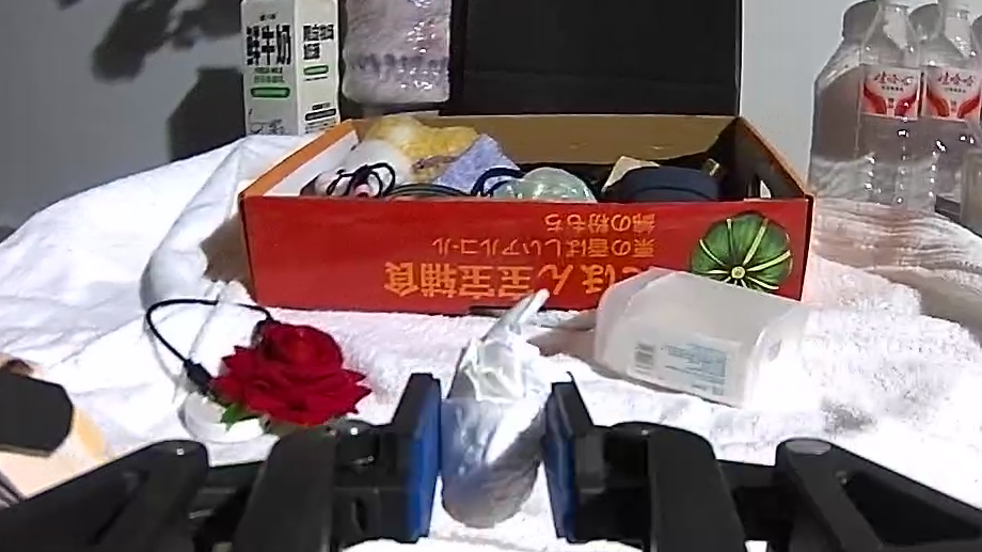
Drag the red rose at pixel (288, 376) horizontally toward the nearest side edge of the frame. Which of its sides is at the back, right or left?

right

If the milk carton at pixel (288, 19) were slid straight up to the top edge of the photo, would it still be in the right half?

no

